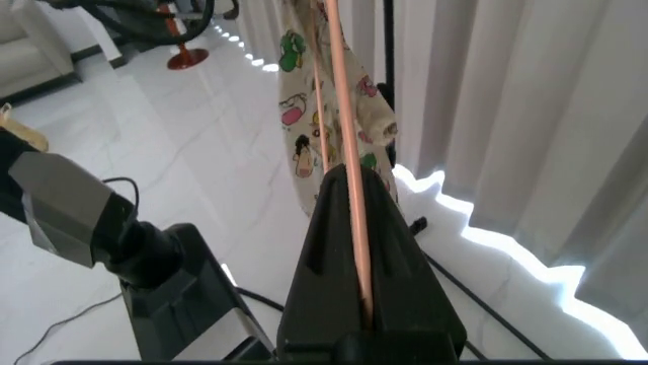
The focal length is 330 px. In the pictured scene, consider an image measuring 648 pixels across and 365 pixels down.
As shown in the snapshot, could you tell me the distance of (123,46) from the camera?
3378 millimetres

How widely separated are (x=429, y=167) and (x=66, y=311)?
1.683 meters

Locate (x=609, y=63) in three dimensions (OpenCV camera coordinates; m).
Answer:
(0.653, -0.264, 0.724)

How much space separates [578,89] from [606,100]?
0.214 ft

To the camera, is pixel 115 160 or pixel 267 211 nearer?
pixel 267 211

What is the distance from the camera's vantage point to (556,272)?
1126 mm

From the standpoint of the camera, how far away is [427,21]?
1.075m

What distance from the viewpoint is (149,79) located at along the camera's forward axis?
9.342 ft

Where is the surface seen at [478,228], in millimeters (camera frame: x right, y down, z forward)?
(646, 195, 1324)

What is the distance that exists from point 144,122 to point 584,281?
8.672ft

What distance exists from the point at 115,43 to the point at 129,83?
0.637 m

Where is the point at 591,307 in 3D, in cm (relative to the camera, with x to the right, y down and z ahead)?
(88.1, 41.1, 103.7)

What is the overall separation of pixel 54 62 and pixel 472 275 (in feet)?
11.870

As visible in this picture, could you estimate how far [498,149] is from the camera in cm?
108.4

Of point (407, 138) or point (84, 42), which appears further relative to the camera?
point (84, 42)

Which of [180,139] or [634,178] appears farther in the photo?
[180,139]

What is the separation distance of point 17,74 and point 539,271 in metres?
3.956

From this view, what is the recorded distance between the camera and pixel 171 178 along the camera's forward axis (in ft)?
6.251

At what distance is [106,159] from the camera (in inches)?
86.20

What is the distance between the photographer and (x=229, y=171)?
184.0cm

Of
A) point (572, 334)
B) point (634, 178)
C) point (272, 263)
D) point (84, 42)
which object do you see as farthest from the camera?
point (84, 42)

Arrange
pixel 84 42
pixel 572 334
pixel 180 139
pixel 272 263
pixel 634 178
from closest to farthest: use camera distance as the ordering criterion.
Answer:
1. pixel 634 178
2. pixel 572 334
3. pixel 272 263
4. pixel 180 139
5. pixel 84 42

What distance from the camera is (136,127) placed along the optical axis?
2372 millimetres
